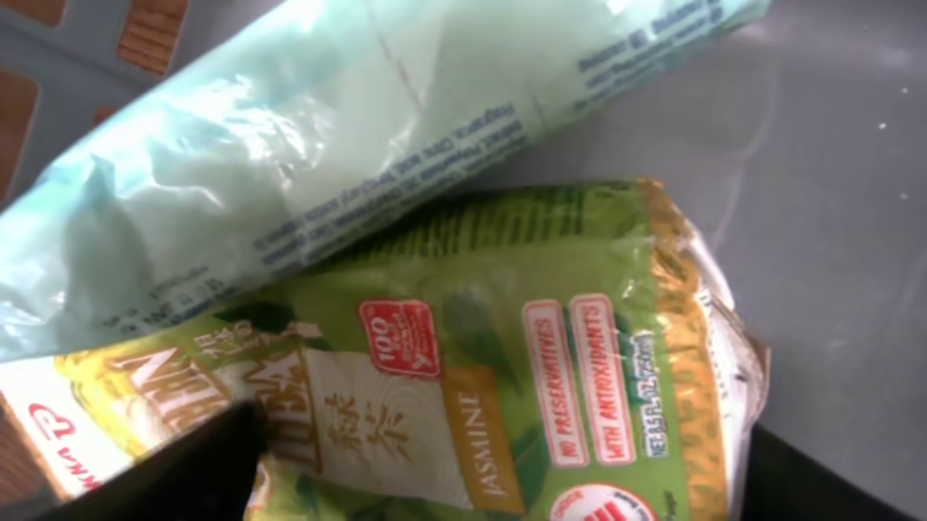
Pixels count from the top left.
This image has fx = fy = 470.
Distance between end-effector fingertips and the tea packet at [478, 391] (centimeters)?
=> 2.9
